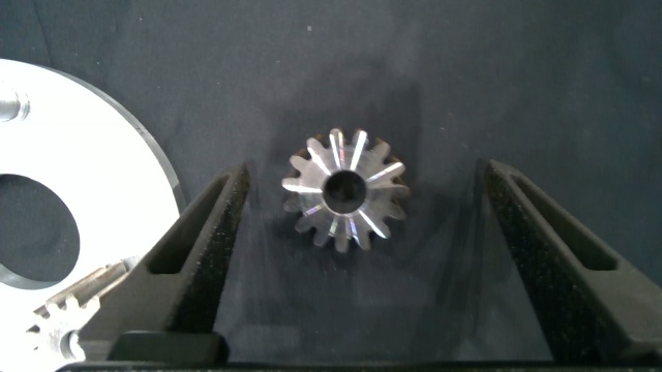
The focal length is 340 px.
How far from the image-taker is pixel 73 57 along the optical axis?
0.130 meters

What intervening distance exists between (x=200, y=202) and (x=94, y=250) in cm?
7.2

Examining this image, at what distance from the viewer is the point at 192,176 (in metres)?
0.138

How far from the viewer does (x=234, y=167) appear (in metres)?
0.120

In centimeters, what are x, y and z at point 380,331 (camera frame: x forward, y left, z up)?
(14.9, -2.0, -6.4)

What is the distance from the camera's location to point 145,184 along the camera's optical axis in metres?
0.132

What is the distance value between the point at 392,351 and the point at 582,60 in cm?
14.1

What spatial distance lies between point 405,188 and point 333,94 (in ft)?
0.152

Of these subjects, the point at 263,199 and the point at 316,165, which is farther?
the point at 263,199

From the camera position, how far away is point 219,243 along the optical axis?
9.5 cm

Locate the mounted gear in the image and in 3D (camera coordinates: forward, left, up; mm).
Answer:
(71, 309), at (115, 91, -42)

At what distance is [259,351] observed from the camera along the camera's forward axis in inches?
6.02

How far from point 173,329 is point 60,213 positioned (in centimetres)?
11.5

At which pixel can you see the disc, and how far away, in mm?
[103, 134], 128 mm

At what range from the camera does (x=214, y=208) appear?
100 millimetres

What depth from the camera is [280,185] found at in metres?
0.137

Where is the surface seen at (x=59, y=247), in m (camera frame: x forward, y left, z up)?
(0.146, 0.121, -0.027)

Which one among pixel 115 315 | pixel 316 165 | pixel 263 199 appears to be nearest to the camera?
pixel 115 315

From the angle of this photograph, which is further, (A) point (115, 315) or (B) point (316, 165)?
(B) point (316, 165)
